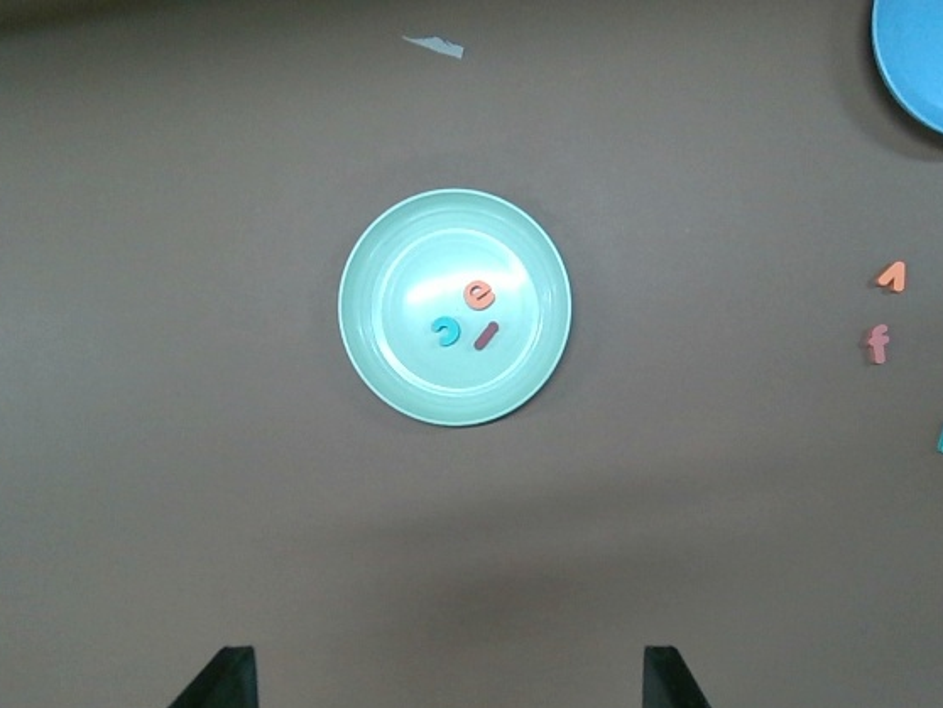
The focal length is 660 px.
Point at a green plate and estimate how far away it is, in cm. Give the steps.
Position in the image: (403, 359)
Edges: (455, 190), (455, 426)
Size in the image = 426 − 190 = 236 px
Actual size ≈ 19.8 cm
Distance = focal length × actual size ÷ size in the image = 660 × 19.8 ÷ 236 = 55.4 cm
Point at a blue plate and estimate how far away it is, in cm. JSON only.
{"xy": [921, 76], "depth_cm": 53.5}
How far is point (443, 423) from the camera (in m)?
0.562
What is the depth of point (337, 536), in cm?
59.7
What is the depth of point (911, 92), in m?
0.532
